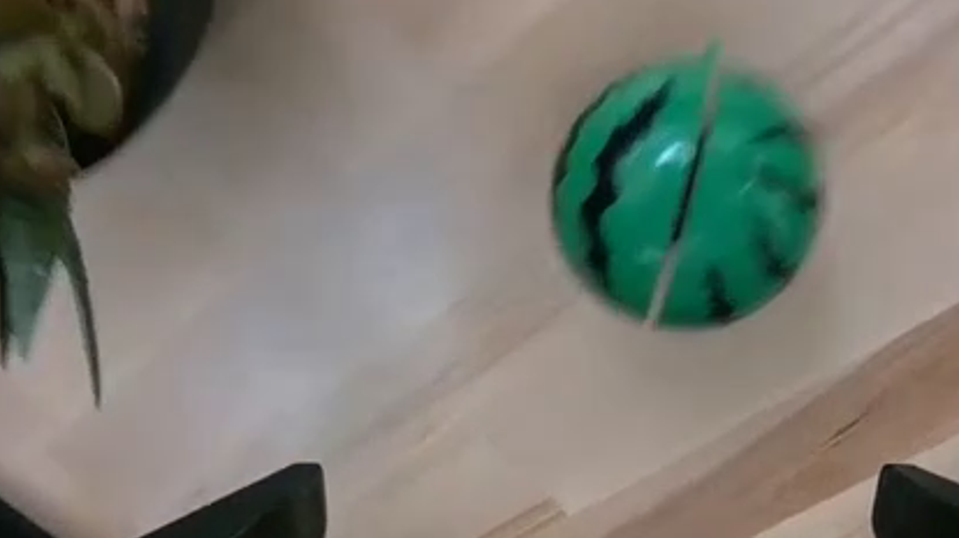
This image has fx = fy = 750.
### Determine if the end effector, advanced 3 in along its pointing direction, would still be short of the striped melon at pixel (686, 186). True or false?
False.

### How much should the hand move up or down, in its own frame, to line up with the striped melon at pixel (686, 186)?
Up by 1.5 in.

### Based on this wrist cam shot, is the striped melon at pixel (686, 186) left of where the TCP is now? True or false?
False.

